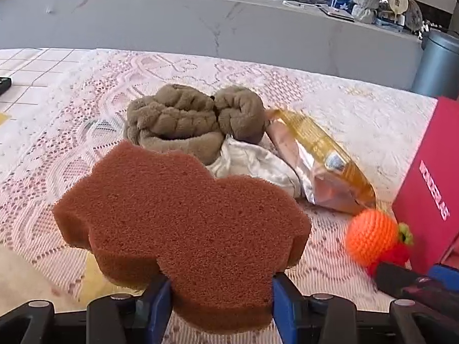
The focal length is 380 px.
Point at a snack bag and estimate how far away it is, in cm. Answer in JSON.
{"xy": [334, 183], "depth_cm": 27.6}
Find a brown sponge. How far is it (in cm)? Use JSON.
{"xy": [146, 211], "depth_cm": 15.6}
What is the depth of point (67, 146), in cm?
33.3
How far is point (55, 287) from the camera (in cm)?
16.8
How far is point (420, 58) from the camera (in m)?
1.614
